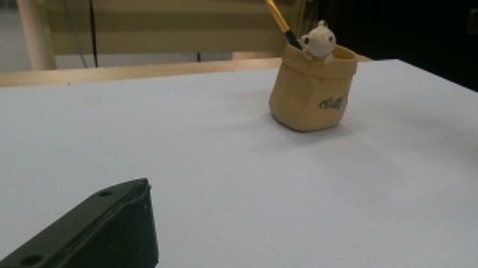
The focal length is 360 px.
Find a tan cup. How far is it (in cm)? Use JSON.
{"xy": [309, 101], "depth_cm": 35.2}
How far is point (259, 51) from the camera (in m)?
1.902
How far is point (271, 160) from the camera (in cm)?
31.7
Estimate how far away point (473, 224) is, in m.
0.292
